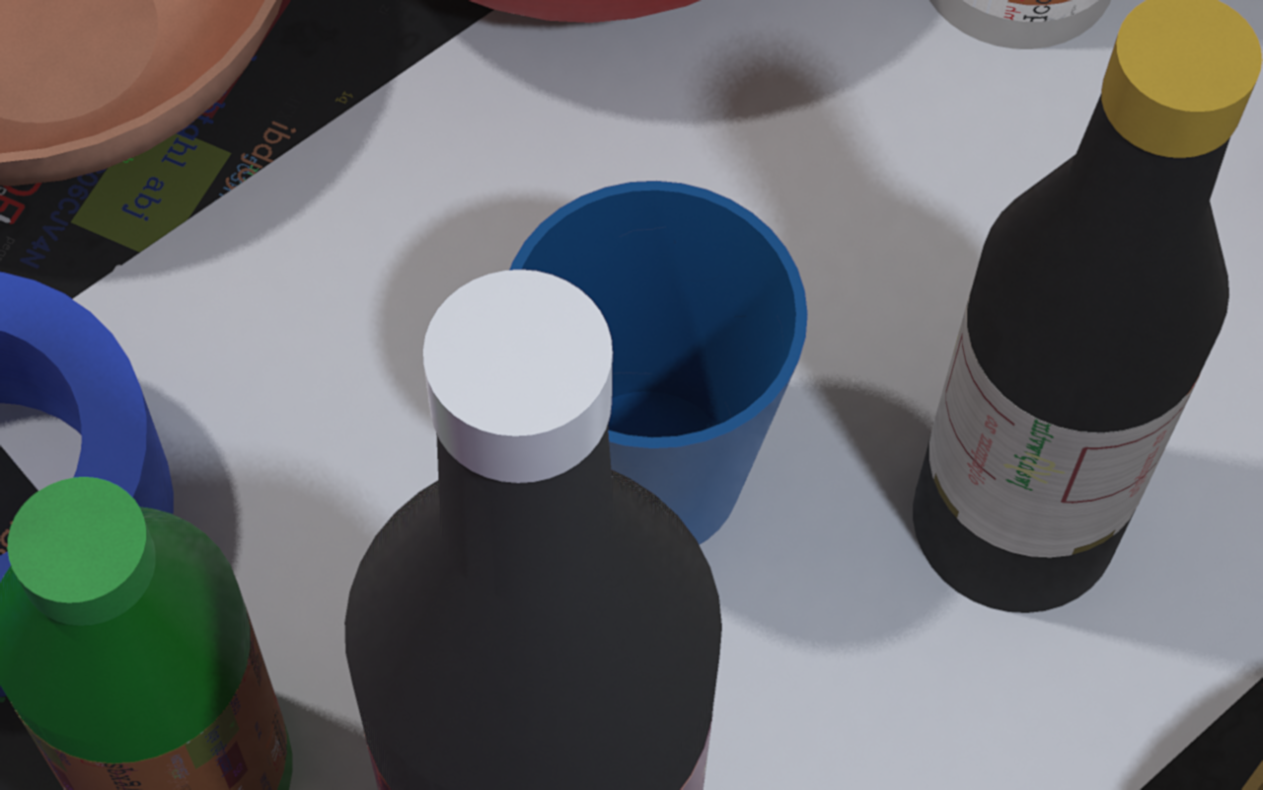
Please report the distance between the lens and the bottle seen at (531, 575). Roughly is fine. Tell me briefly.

It's roughly 42 cm from the lens.

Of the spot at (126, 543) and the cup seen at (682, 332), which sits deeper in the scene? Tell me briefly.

The cup seen at (682, 332), by depth.

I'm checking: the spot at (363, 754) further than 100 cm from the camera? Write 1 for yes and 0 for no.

0

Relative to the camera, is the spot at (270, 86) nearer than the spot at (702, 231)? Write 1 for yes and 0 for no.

0

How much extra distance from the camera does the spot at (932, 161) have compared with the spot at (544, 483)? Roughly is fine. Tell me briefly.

36 cm farther.

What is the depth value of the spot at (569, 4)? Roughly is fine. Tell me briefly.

I'd estimate 71 cm.

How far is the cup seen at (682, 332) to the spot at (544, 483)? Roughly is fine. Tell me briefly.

Around 30 cm, point to point.

